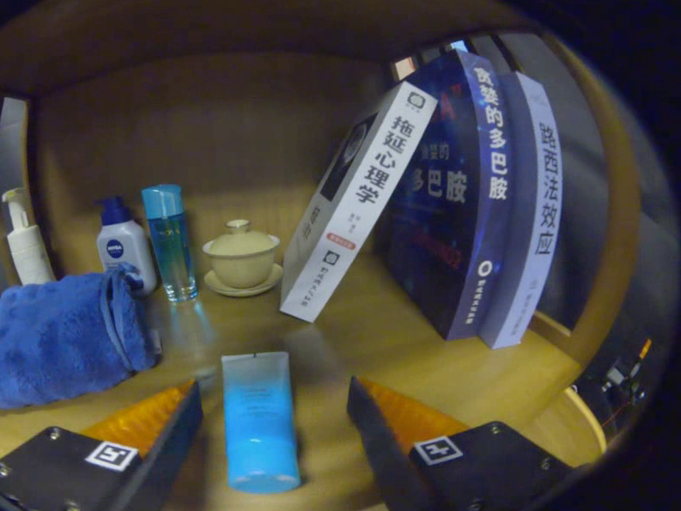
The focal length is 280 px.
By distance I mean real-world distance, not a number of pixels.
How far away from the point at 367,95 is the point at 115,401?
494 millimetres

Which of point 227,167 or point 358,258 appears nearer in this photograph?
point 227,167

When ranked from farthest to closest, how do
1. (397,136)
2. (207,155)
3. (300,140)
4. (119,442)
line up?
(300,140)
(207,155)
(397,136)
(119,442)

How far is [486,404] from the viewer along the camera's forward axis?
142 millimetres

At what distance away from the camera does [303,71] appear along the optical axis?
31.1 centimetres

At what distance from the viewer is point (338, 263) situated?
0.226 metres

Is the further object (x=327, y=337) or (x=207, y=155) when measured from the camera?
(x=207, y=155)

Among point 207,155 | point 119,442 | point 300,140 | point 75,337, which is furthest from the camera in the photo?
point 300,140

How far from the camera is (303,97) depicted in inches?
12.75

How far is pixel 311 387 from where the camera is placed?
0.161 metres

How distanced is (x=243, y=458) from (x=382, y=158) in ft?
0.746

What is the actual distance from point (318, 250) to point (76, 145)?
1.148 ft

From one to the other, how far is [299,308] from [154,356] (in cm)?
12.8

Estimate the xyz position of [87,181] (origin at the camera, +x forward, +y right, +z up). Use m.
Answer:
(0.236, -0.307, 0.122)

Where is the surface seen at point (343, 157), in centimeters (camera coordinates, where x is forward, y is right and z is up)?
(28.5, 0.7, 12.0)

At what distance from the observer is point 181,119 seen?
270mm

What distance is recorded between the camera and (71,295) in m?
0.129

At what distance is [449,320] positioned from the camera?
0.706ft

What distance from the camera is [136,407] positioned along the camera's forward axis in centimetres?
8.2

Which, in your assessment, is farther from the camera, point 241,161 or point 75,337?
point 241,161

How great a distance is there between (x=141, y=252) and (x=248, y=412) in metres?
0.247

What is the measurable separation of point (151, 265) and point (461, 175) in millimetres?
328

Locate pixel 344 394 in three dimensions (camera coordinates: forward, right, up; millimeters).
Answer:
(156, 7, -98)
